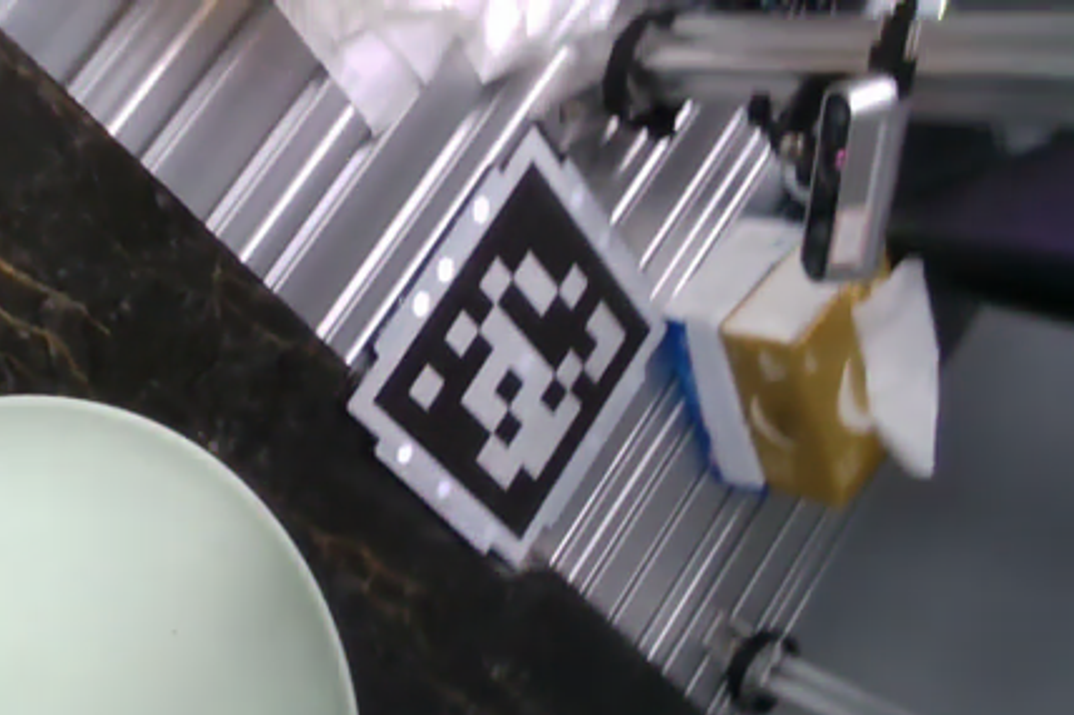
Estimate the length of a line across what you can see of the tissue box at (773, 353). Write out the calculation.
Real size ~ 16.8 cm
Endpoints: (765, 221), (782, 491)
Size in the image = sqrt((782 - 765)**2 + (491 - 221)**2) = 271 px
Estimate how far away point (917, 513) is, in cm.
104.2
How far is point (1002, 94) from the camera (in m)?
0.423
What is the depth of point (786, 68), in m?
0.489
